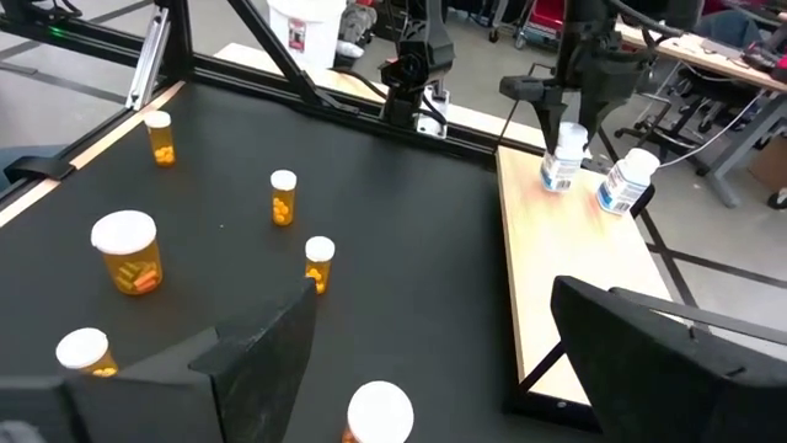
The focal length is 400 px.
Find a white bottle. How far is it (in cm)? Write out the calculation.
Position in the image: (627, 182)
Edges: (606, 211), (647, 153)
Size in pixels = √((647 − 606)² + (211 − 153)²) = 71 px
Physical size ≈ 9.0 cm
Distance = focal length × physical size ÷ size in pixels = 400 × 9.0 ÷ 71 = 50.7 cm
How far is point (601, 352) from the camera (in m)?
0.084
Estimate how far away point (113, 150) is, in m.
0.483
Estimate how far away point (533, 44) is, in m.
4.127
